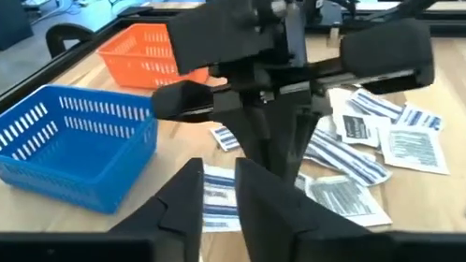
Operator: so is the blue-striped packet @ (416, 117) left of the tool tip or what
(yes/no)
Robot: No
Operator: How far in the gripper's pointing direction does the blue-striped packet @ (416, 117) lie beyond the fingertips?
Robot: 19.9 cm
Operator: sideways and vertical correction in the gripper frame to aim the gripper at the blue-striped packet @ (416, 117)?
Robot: 22.2 cm to the right; 4.8 cm down
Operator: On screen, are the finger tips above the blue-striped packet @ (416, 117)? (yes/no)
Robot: No
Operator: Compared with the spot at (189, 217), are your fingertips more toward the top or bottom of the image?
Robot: Top
